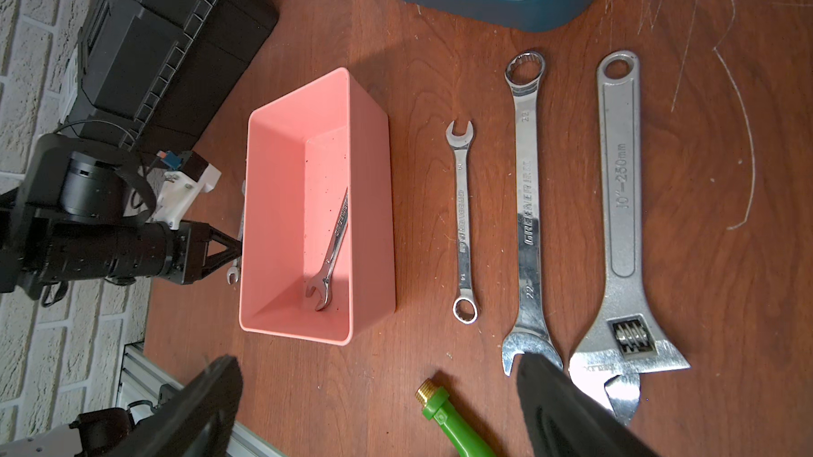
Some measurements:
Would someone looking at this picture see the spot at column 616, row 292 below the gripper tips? No
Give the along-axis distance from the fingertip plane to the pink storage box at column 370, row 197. 7.8 inches
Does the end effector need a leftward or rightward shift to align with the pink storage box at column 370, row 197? Left
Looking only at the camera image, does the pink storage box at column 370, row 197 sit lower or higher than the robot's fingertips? Higher
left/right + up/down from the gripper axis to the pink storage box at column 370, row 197 Left 0.6 inches, then down 1.5 inches
